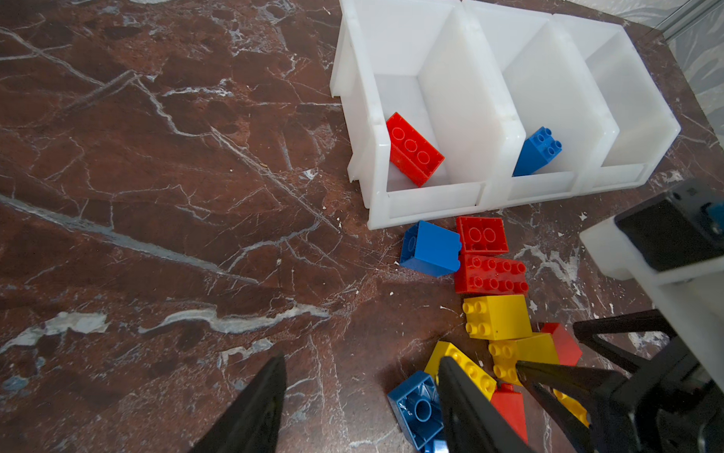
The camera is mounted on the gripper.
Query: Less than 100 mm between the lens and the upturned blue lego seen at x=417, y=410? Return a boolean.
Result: False
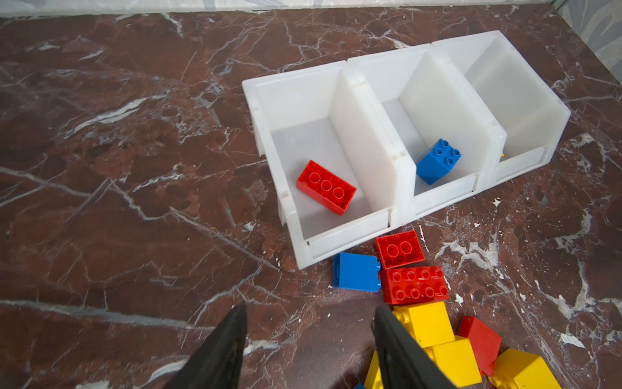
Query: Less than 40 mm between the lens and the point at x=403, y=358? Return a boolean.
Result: False
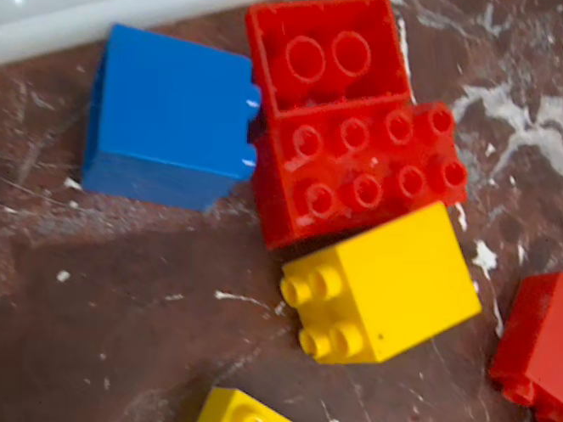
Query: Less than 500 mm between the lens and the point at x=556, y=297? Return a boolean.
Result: True
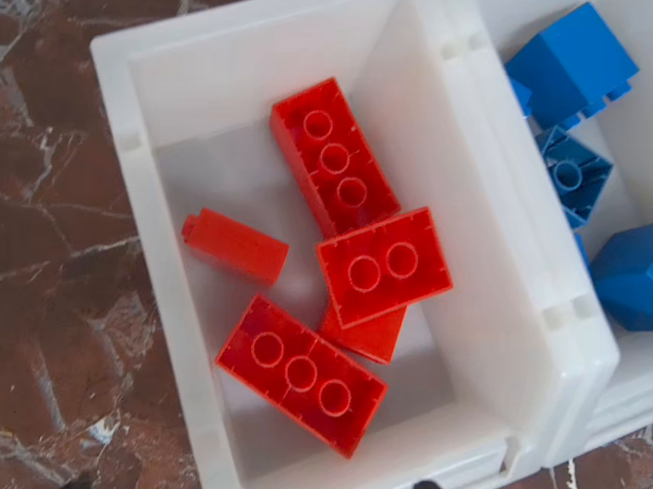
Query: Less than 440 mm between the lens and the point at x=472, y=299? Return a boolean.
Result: True
